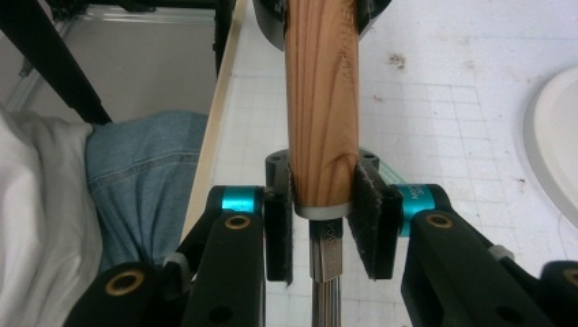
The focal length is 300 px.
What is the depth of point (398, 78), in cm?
29.3
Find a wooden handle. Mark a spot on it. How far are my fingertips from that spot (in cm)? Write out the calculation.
Where the fingertips would meet: at (312, 185), depth ≈ 11.2 cm
Wooden handle: at (322, 57), depth ≈ 8.2 cm
Ahead = object depth - fingertip depth = 8.2 - 11.2 = -3.0 cm
Right of the fingertips ≈ 0.0 cm
Down from the fingertips ≈ -3.7 cm
Total distance = √(ahead² + right² + down²) = √((-3.0)² + 0.0² + (-3.7)²) = 4.8 cm
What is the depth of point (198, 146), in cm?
33.9
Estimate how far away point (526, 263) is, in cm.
21.1
